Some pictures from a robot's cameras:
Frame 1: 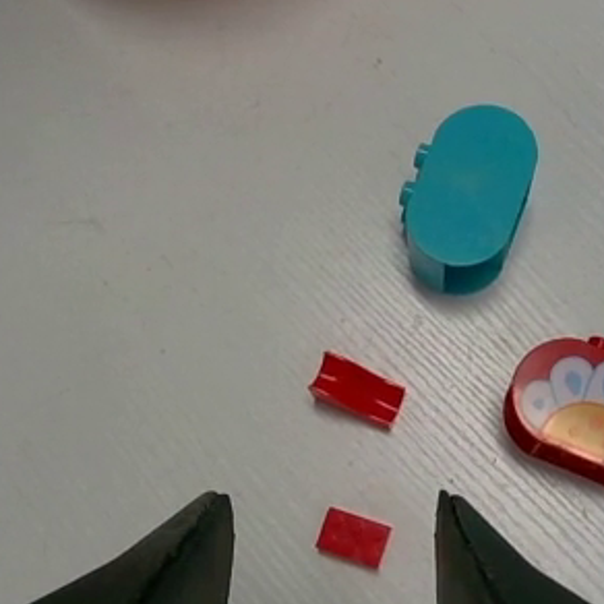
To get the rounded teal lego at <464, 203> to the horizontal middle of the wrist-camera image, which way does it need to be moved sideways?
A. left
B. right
A. left
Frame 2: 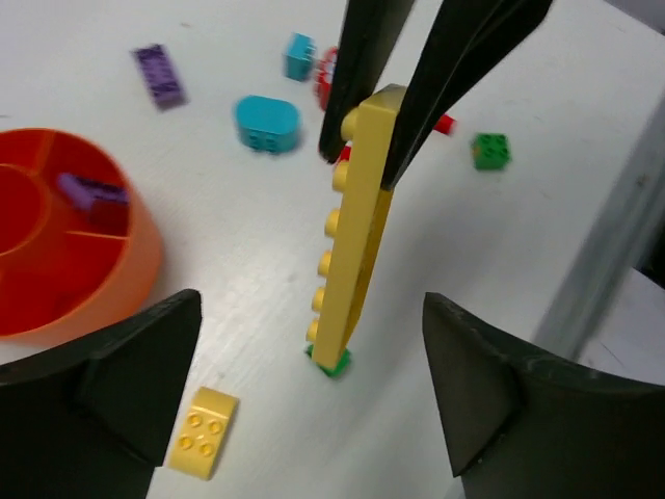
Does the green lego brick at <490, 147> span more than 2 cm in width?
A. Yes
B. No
A. Yes
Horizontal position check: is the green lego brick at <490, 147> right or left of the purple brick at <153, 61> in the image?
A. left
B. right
B. right
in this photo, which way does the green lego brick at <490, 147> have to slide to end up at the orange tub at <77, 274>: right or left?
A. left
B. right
A. left
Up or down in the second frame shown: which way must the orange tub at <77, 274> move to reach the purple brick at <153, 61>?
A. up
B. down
A. up
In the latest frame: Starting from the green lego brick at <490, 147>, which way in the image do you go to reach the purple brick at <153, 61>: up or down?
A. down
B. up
B. up
